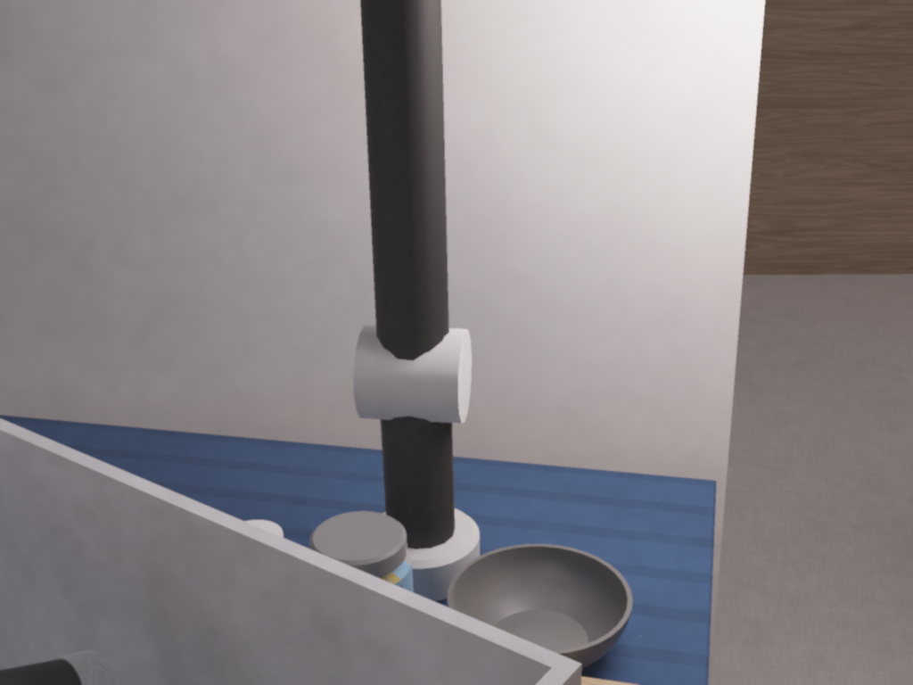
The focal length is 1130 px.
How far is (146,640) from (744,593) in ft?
4.666

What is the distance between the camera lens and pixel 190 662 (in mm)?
506

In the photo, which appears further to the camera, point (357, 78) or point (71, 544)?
point (357, 78)

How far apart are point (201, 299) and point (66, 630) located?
0.538 metres

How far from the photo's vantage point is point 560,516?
2.844ft

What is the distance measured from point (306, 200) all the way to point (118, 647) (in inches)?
21.22

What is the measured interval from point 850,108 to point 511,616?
254.2 cm

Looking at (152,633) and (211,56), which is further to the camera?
(211,56)

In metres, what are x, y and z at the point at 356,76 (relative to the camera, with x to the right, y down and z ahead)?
(-0.084, -0.224, 0.951)

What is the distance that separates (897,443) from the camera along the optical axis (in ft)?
7.304

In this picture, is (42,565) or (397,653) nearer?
(397,653)

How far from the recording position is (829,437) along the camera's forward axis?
7.404 ft

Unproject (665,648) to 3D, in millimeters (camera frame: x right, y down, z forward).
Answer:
(133, 195, 719)

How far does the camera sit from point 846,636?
1683 millimetres

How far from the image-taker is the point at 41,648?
1.939ft

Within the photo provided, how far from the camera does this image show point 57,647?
579 millimetres

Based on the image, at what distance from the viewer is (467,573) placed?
29.18 inches
